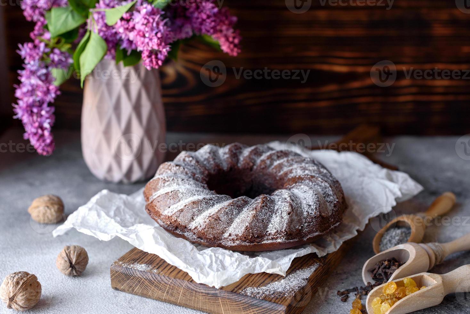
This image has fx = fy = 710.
The chocolate bundt cake: how long (millimetres)? Just the number.
220
Check whether the width of the ceramic vase is under 60 mm.
No.
Whats the length of the ceramic vase
Measure in millimetres. Just the number.
158
